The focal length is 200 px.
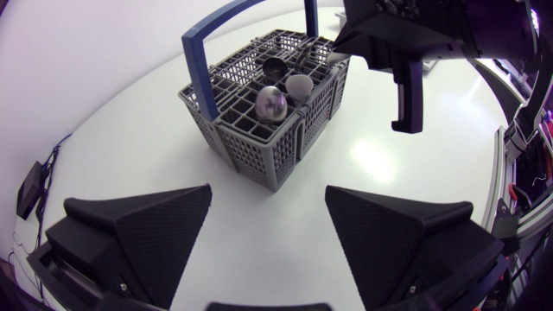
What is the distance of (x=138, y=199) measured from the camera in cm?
5.8

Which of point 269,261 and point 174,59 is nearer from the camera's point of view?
point 269,261

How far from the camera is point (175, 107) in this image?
15.44 inches

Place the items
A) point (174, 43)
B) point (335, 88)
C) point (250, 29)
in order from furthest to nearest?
point (250, 29) → point (174, 43) → point (335, 88)

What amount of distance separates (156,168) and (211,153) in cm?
10.7

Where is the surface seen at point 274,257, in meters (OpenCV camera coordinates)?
(0.007, 0.144, 0.210)

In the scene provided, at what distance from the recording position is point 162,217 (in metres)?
0.059

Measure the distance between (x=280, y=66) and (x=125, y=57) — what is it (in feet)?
1.754

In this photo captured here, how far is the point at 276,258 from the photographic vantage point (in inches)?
8.23

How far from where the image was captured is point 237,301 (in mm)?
177

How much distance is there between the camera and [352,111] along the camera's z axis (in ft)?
1.108

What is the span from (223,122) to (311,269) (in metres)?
0.198

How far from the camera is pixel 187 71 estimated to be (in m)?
0.480

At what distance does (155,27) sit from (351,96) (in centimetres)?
57.6

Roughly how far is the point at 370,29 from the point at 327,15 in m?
0.777

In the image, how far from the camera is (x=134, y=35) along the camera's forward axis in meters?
0.419

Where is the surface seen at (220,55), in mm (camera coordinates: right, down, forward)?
(-135, -241, 506)

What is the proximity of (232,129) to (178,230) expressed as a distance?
120 millimetres

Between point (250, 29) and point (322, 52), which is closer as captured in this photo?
point (322, 52)

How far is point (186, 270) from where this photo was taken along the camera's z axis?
0.202 metres

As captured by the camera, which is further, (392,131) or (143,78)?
(143,78)

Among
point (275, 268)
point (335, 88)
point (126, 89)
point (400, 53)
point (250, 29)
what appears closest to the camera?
point (400, 53)

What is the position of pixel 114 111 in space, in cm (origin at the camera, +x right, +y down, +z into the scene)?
(-43.6, -8.2, 42.6)
